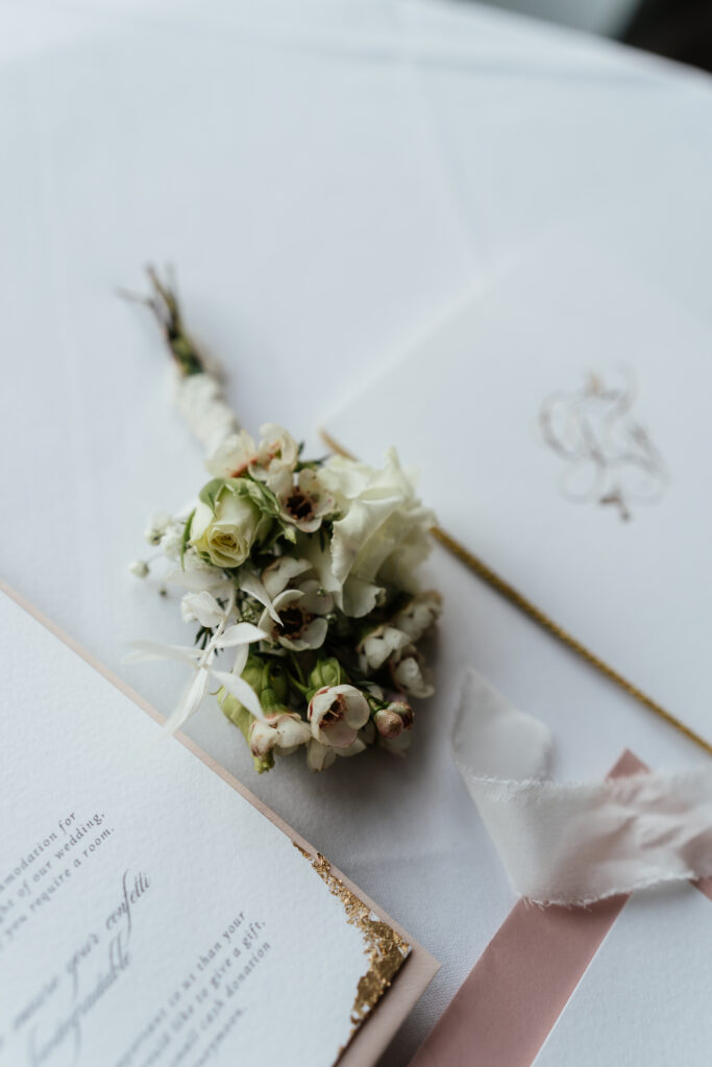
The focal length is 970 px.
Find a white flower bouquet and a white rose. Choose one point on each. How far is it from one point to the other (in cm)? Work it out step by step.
White flower bouquet: at (294, 582), depth ≈ 23.2 cm
White rose: at (373, 530), depth ≈ 23.0 cm
Offset in the image plane ≈ 2.3 cm
Depth offset = 23.2 − 23.0 = 0.2 cm
Distance = √(offset in the image plane² + depth offset²) = √(2.3² + 0.2²) = 2.3 cm
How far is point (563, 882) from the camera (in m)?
0.252
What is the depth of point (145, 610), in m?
0.267
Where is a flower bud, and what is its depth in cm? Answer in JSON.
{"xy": [338, 715], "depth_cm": 22.1}
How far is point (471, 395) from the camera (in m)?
0.305
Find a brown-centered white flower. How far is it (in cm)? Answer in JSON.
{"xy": [295, 606], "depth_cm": 23.4}
